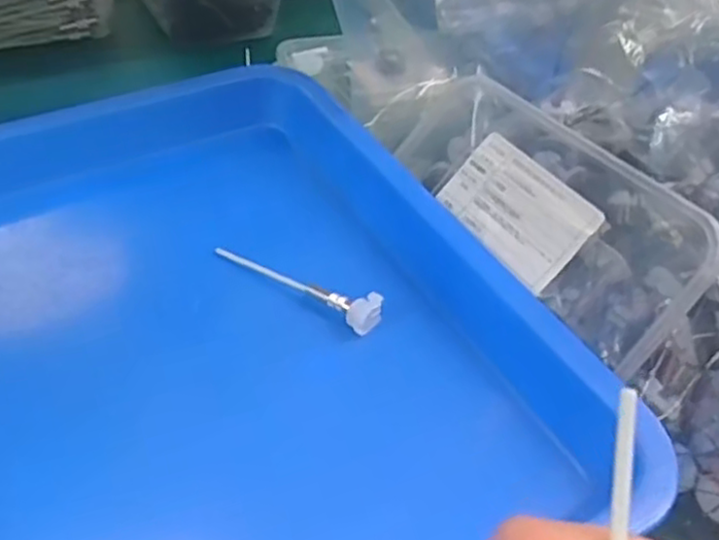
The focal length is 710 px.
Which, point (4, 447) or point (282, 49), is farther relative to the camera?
point (282, 49)

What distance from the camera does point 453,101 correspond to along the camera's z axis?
395 millimetres

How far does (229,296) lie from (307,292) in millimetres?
38

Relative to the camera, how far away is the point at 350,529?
0.314m

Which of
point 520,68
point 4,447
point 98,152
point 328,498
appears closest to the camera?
point 4,447

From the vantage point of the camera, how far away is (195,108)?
1.421 ft

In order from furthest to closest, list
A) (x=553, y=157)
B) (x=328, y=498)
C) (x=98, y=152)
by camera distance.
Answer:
(x=98, y=152) → (x=553, y=157) → (x=328, y=498)

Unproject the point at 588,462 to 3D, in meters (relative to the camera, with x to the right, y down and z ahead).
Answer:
(0.092, 0.078, 0.288)

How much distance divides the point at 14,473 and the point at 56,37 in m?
0.368

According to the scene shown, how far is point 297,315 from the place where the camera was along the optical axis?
340mm

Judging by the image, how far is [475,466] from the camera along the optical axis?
31.1 centimetres

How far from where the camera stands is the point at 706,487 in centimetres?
28.2

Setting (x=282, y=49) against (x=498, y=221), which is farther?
(x=282, y=49)

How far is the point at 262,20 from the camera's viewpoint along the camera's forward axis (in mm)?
568

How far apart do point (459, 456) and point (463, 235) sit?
10.3 cm

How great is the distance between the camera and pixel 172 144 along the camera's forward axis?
17.20 inches

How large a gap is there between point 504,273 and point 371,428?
0.094 m

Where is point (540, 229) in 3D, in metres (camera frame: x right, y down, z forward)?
(0.085, -0.019, 0.334)

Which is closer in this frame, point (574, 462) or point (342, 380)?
point (574, 462)

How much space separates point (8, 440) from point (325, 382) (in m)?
0.134

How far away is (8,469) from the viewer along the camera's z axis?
282mm

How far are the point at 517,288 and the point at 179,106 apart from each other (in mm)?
237

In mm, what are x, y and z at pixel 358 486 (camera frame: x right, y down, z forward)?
(-1, 97, 320)
